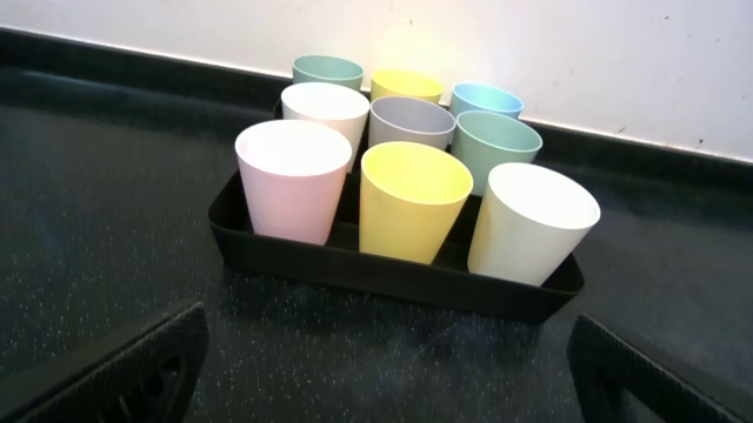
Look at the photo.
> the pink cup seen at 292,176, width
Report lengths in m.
0.066 m, roughly.
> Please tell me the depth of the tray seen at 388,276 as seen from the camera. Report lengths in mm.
264 mm or so.
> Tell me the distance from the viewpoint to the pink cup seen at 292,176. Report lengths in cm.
Roughly 23.1 cm from the viewpoint.
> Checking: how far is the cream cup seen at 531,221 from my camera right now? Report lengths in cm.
The cream cup seen at 531,221 sits about 23.1 cm away.
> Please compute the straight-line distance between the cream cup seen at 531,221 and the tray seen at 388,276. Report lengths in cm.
That's roughly 9.9 cm.
